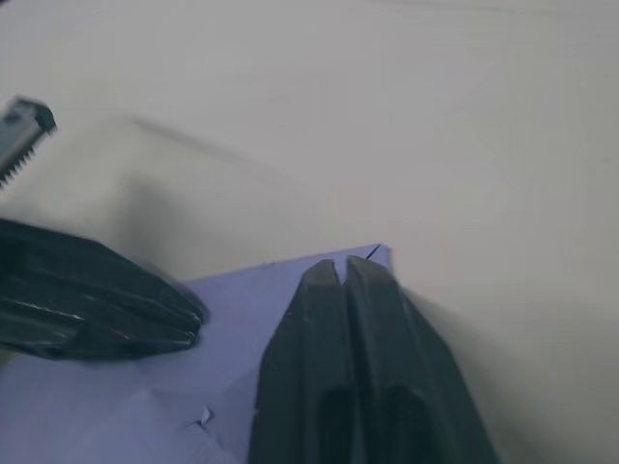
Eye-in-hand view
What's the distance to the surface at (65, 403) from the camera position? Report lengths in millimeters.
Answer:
It's about 103 millimeters away.
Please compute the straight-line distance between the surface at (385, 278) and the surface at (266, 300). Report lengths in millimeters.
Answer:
It's about 42 millimeters.
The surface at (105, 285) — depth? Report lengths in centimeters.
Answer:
Roughly 10.0 centimeters from the viewpoint.
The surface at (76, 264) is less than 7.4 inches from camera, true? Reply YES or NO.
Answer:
YES.
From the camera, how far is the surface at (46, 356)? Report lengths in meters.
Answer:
It's about 0.092 meters away.
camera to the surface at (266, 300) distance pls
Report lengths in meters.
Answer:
Roughly 0.107 meters.
